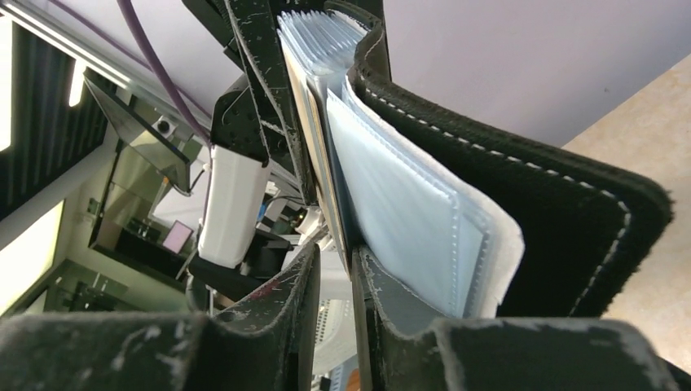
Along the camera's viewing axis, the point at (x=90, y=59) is 0.64 m out.
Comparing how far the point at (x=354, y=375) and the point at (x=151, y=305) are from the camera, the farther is the point at (x=151, y=305).
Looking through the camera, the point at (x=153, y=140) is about 0.59 m away.
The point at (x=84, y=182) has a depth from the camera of 3.88 m.
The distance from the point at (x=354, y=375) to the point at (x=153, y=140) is 0.57 m.
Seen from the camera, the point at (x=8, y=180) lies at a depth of 3.01 m.
